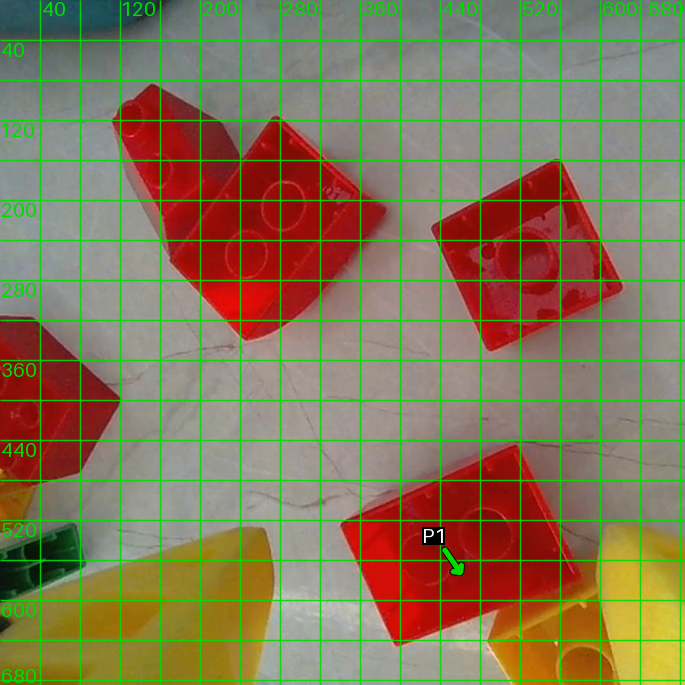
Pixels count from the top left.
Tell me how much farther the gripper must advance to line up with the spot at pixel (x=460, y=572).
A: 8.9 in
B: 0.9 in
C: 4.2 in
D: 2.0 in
B
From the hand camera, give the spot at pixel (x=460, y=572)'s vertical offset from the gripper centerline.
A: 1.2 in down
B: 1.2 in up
A
